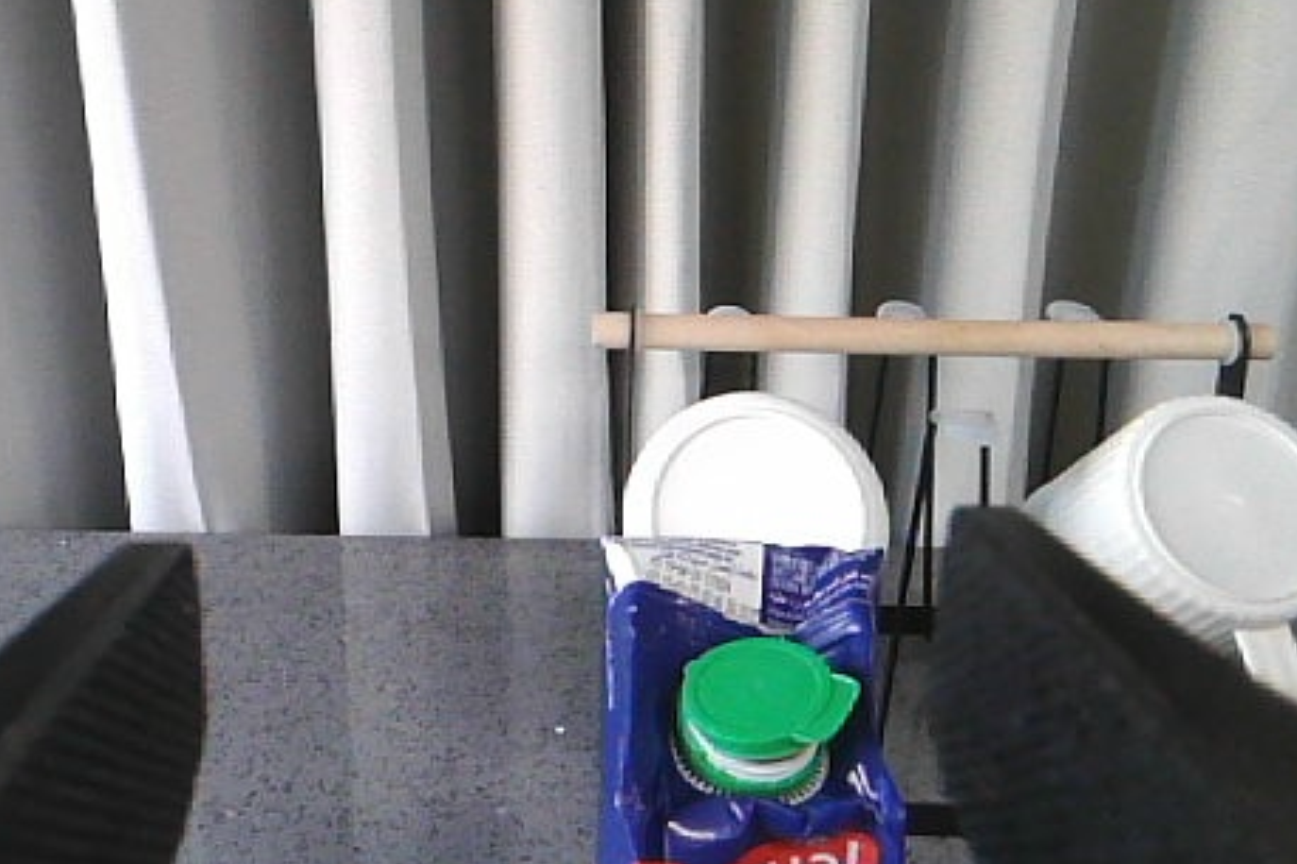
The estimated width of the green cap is 3.0 cm.
